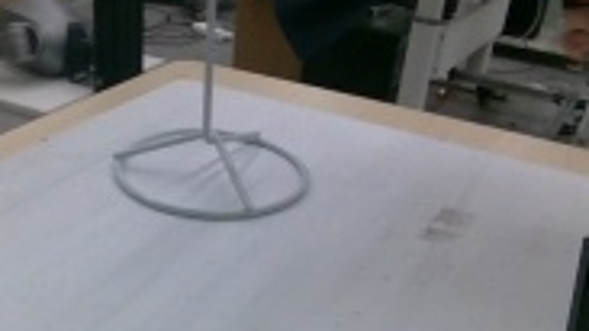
Q: What distance separates pixel [487, 268] from the camera? (Unit: cm)
A: 42.6 cm.
Q: Please verify whether the lens is less than 120 cm from pixel [362, 207].
A: Yes.
Q: How far does pixel [535, 72] lie from the point of view of this shot? (Unit: cm)
A: 299.8 cm.
Q: What depth does the camera see pixel [140, 184] at? (Unit: cm)
A: 47.0 cm.
Q: closer one? pixel [8, 255] / pixel [152, 168]
A: Pixel [8, 255].
Q: Let me know the depth of pixel [239, 194]. (Unit: cm)
A: 45.4 cm.
Q: how far is pixel [487, 268] from pixel [362, 207] in real life
(Unit: cm)
A: 9.2 cm.
Q: Next, the distance between pixel [535, 72] and pixel [239, 194]. (Unit: cm)
A: 275.2 cm.
